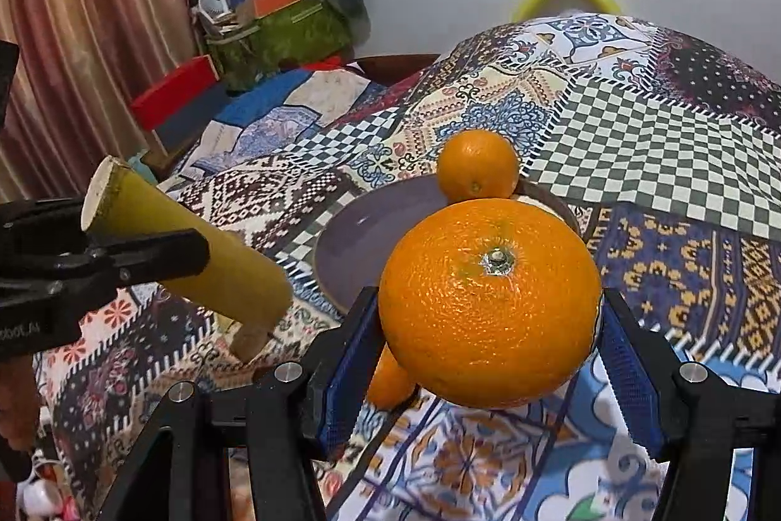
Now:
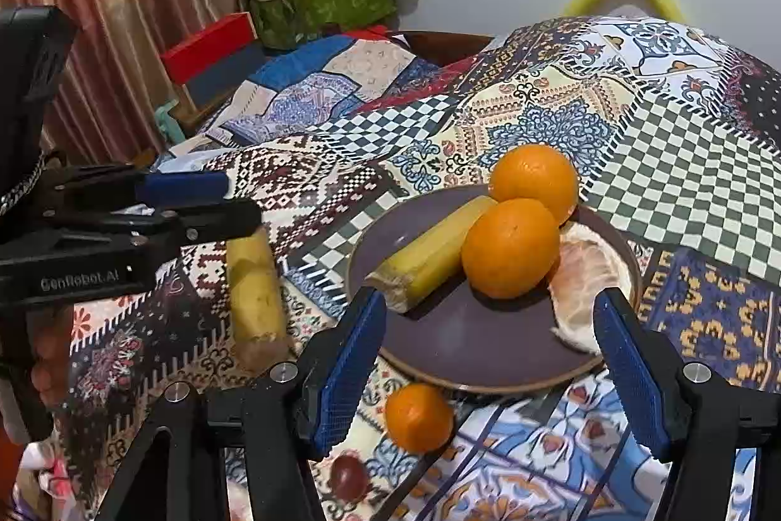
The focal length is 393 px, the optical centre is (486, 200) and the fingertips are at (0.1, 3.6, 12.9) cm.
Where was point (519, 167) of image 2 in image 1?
[461, 153]
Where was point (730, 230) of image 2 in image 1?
[665, 182]
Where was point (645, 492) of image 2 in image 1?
[605, 419]
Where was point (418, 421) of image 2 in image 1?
[385, 379]
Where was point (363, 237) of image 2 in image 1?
[325, 230]
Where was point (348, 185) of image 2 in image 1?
[311, 189]
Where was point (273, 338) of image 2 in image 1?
[254, 325]
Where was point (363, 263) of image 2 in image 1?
[326, 251]
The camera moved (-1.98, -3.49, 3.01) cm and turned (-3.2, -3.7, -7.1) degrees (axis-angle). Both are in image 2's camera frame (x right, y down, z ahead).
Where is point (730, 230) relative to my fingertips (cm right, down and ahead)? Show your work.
Match in image 1: (665, 182)
Lens distortion: too large to triangulate
Depth ≈ 26.1 cm
Right of the camera ≈ 19.0 cm
Down from the camera ≈ 2.3 cm
From the fingertips = (right, down, depth) − fingertips = (19.0, 2.3, 26.1) − (0.1, 3.6, 12.9) = (18.9, -1.3, 13.2) cm
Between the fingers? no
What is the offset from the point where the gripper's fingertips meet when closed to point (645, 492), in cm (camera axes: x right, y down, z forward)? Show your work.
Match in image 1: (605, 419)
Lens distortion: too large to triangulate
Depth ≈ 14.1 cm
Right of the camera ≈ 7.8 cm
Down from the camera ≈ 14.3 cm
From the fingertips = (right, down, depth) − fingertips = (7.8, 14.3, 14.1) − (0.1, 3.6, 12.9) = (7.7, 10.7, 1.2) cm
Between the fingers? no
